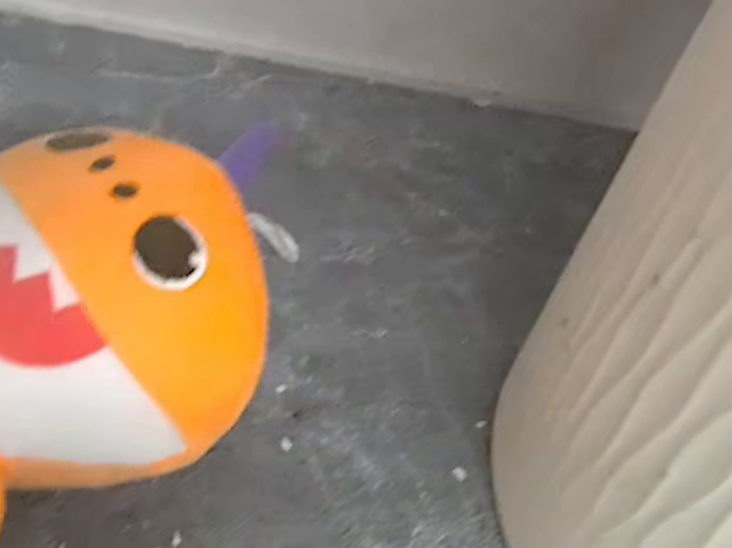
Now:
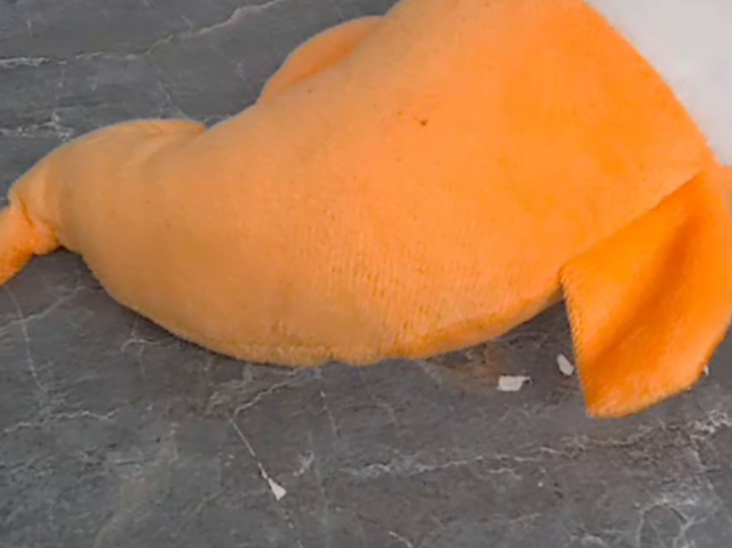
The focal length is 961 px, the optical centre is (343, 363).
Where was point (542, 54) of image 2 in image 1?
out of view
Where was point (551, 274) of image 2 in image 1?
out of view
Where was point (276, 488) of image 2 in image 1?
out of view
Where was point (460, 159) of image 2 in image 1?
out of view
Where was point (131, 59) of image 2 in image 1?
out of view
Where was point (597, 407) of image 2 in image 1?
out of view
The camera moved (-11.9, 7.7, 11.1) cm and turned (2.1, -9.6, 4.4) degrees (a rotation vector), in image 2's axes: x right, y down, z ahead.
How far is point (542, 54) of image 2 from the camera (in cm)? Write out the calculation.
In image 1: out of view, so can't triangulate
Depth: about 17.0 cm
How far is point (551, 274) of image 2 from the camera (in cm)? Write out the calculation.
In image 1: out of view, so can't triangulate
Depth: about 17.8 cm
